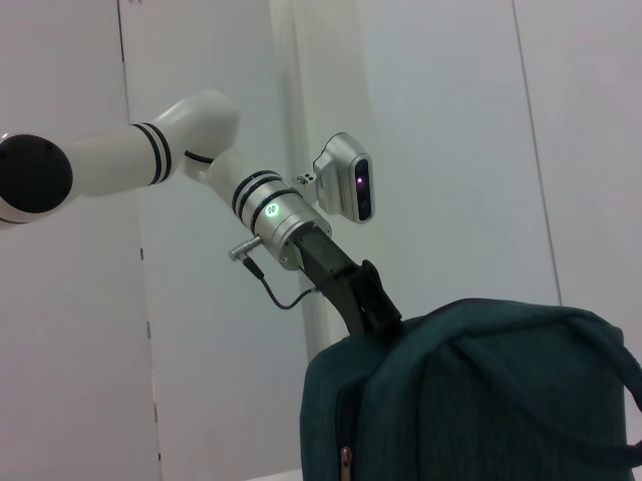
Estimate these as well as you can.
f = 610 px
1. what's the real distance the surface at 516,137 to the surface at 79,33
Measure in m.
0.943 metres or so.
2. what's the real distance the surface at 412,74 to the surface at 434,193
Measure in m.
0.169 metres or so.
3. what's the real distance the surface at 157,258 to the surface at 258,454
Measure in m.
0.438 metres or so.
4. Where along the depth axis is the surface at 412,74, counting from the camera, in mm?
The surface at 412,74 sits about 842 millimetres away.
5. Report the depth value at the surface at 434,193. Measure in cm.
Looks like 82.7 centimetres.
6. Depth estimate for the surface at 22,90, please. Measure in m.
The camera is 1.189 metres from the surface at 22,90.
